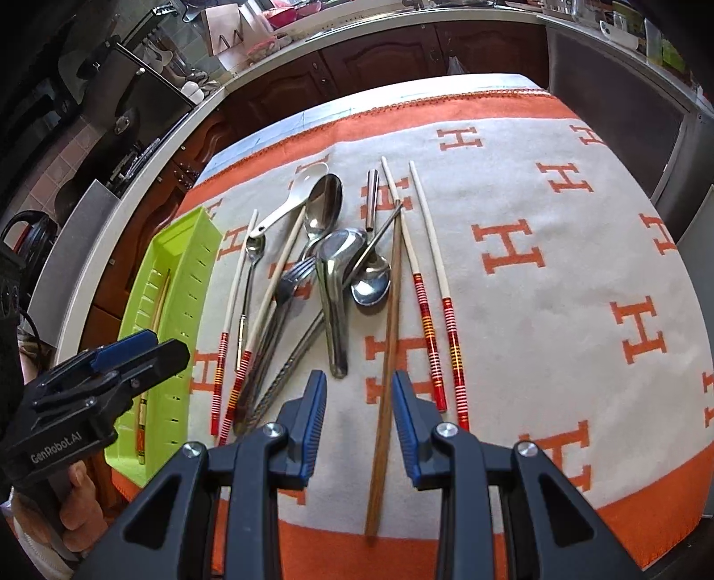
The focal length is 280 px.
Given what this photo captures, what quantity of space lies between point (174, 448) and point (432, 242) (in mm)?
272

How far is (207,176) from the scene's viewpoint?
432 mm

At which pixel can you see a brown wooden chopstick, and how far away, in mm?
(388, 339), 168 mm

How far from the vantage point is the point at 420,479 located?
0.216 ft

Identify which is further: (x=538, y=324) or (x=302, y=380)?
(x=302, y=380)

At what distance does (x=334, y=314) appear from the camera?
0.176 m

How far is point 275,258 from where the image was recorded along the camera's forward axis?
24.2 cm

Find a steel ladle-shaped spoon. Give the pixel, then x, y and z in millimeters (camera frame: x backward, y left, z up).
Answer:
(335,286), at (-177, 15, 14)

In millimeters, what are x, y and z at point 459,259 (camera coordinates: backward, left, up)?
(-178, -70, 33)

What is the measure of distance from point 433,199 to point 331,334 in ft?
0.455

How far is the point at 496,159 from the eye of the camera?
20.7cm

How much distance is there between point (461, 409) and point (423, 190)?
175 mm

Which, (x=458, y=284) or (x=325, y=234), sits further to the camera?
(x=325, y=234)

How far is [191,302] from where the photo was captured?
0.235 metres

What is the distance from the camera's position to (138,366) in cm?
9.8

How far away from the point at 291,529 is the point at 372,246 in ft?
0.687

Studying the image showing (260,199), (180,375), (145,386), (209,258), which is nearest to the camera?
(145,386)

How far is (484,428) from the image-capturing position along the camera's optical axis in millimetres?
129

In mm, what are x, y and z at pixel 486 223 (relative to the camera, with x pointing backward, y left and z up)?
(-183, -97, 63)
